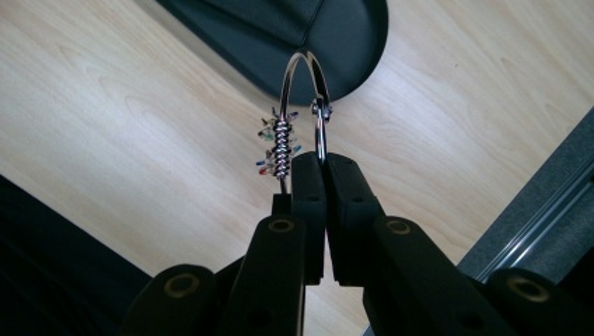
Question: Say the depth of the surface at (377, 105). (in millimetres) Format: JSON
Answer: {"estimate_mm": 325}

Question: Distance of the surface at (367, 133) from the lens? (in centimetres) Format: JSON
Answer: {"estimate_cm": 32.8}

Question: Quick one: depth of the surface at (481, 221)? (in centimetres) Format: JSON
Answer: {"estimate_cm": 35.2}

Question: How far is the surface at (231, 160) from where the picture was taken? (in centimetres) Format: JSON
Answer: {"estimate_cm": 32.1}

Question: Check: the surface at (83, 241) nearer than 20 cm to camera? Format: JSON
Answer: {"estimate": false}

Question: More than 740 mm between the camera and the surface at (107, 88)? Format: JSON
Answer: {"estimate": false}

